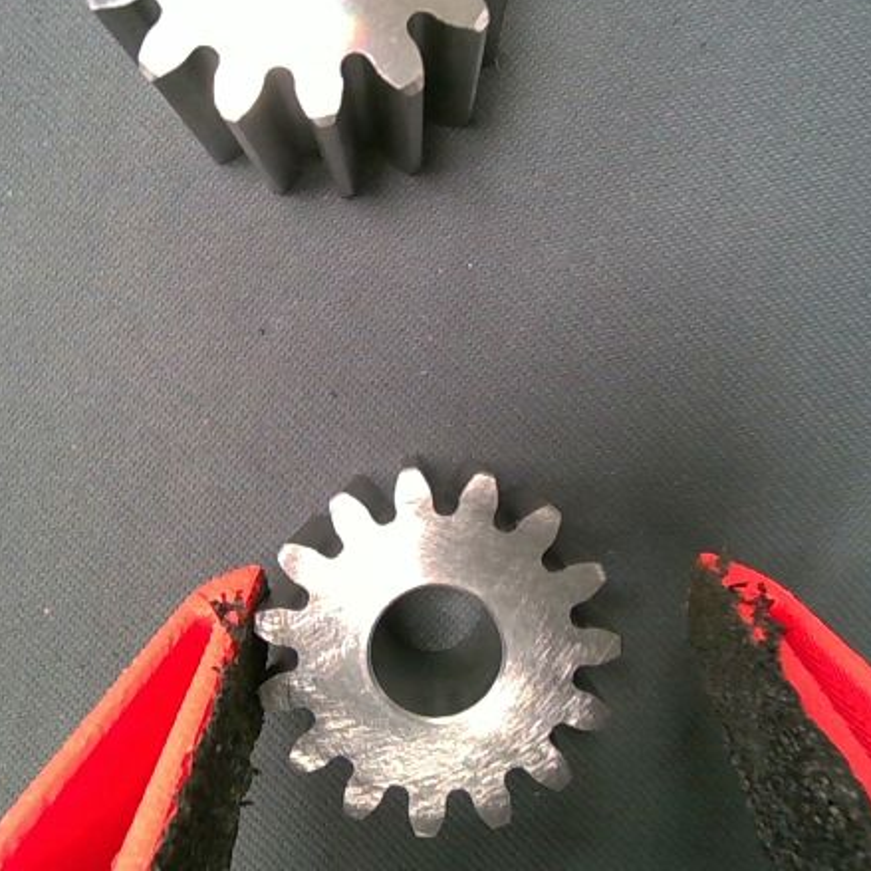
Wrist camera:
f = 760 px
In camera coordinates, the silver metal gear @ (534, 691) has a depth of 3.3 inches.
